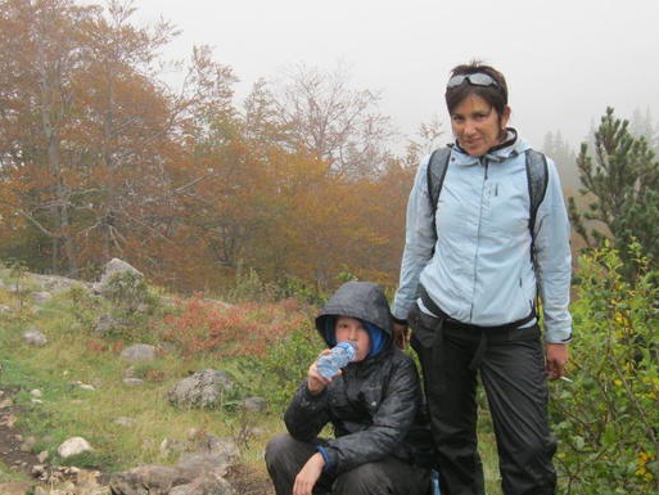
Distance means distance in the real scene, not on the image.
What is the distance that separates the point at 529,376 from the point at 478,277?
1.50 ft

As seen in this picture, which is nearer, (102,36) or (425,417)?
(425,417)

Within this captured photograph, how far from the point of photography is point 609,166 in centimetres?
734

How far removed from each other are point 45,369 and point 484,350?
6382 mm

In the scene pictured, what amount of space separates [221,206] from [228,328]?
39.9 ft

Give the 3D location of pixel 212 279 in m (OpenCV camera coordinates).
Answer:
(-3.65, 1.03, 20.86)

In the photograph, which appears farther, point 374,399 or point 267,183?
point 267,183

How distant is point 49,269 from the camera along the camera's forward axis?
2000cm

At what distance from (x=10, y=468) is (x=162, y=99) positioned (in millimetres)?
15800

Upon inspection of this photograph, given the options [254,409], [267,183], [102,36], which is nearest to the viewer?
[254,409]

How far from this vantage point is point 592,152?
27.9ft

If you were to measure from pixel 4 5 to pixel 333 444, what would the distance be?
20.1 m

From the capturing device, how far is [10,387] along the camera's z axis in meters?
6.99

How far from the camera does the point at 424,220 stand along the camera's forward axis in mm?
2936

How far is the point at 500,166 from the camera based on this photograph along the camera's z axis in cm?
270

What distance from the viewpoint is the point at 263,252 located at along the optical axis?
22.8 m

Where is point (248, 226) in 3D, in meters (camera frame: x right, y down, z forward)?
(-2.73, -0.67, 22.65)

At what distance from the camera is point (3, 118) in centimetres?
1896

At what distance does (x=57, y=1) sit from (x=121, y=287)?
1231cm

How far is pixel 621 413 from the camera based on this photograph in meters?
2.94

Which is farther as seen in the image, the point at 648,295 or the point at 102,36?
the point at 102,36

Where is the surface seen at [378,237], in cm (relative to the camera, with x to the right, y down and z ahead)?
(174, -34, 2324)

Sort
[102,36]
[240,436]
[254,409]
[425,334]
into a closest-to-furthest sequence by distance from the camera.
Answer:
1. [425,334]
2. [240,436]
3. [254,409]
4. [102,36]
